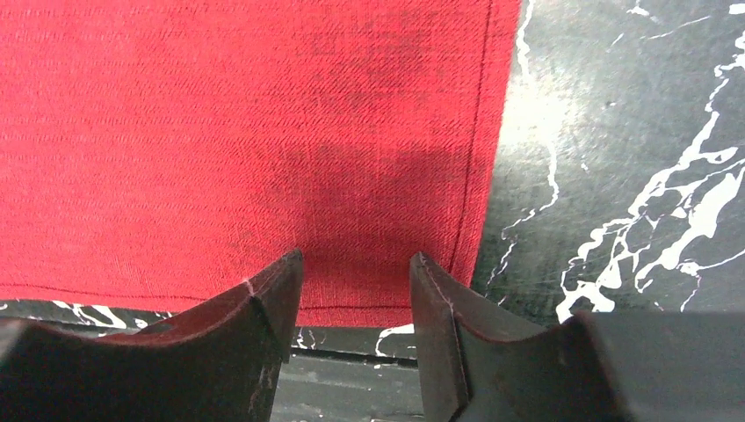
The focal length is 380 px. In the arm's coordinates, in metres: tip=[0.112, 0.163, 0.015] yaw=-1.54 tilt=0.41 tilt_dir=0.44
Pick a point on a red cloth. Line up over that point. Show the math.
Red cloth: at (231, 132)
Spot straight below the gripper: (356, 250)
Gap right in the picture ~ -0.045 m
Gap up in the picture ~ 0.047 m
Picture right, in the arm's axes = (cos(yaw), sin(yaw)) = (cos(-1.54), sin(-1.54)) = (0.031, -1.000)
Picture up, in the arm's axes = (-sin(yaw), cos(yaw)) = (1.000, 0.031)
Move = gap right * picture right + gap up * picture up = -0.045 * (0.031, -1.000) + 0.047 * (1.000, 0.031) = (0.046, 0.046) m
Goal = tip + move = (0.112, 0.163) + (0.046, 0.046) = (0.158, 0.209) m
Length of the move = sqrt(0.046**2 + 0.046**2) = 0.065 m
Lined up to begin with (within 0.02 m)? 0.065 >= 0.02, so no
